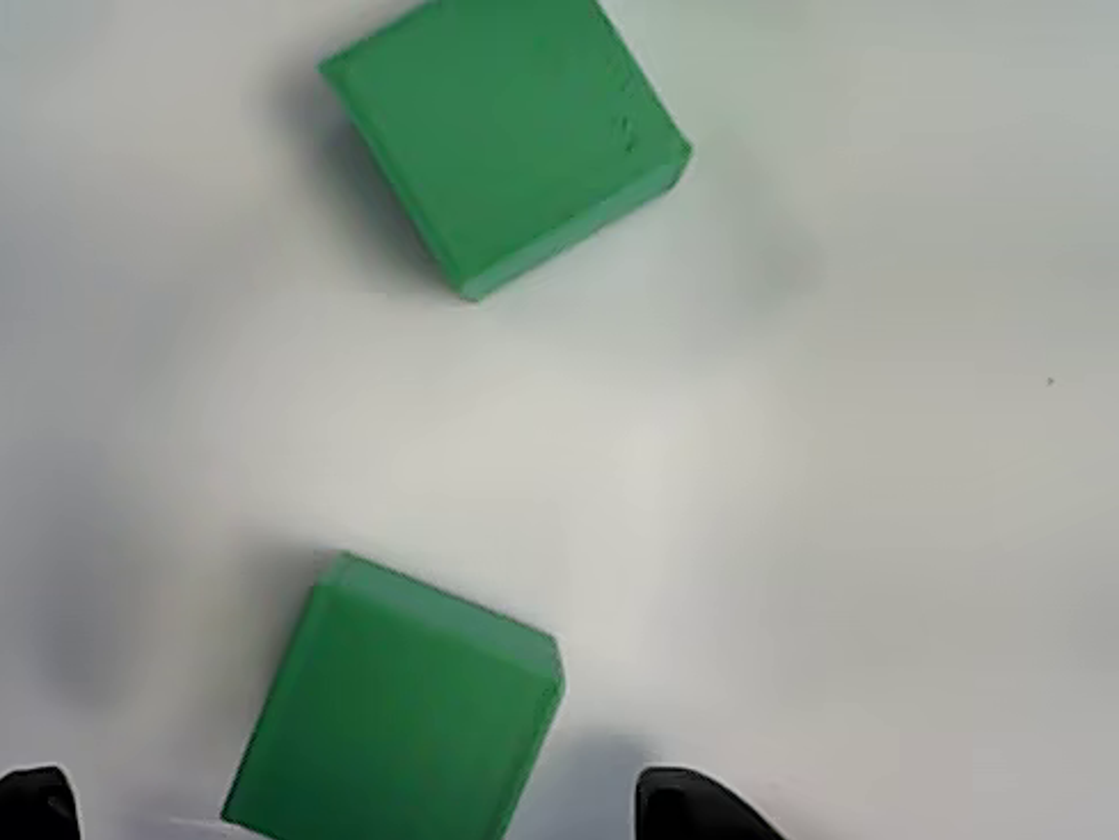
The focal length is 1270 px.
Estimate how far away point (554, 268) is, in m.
0.114
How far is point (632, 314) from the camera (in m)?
0.115
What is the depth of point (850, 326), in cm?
11.5
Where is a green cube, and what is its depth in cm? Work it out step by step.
Pixel: (410, 708)
Edge pixels: (274, 681), (522, 782)
Span in pixels = √((522 − 274)² + (782 − 681)²) = 268 px
True span ≈ 2.0 cm
Distance from the camera = focal length × true span / span in pixels = 1270 × 2.0 / 268 = 9.5 cm
